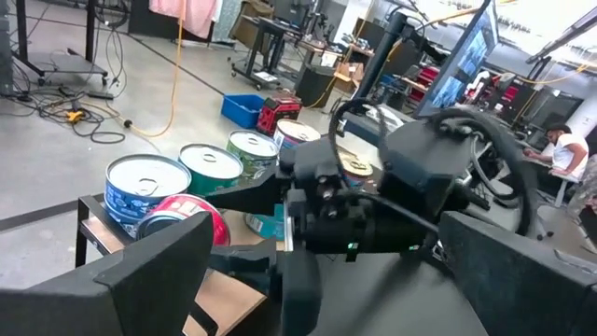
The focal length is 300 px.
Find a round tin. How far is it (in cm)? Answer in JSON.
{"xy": [145, 176], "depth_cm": 32.4}
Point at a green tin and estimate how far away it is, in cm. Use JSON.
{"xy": [252, 146], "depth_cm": 48.5}
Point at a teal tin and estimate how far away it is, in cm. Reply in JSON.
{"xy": [215, 166], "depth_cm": 39.2}
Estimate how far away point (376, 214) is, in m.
0.258
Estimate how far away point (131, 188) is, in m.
0.302
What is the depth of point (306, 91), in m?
4.459
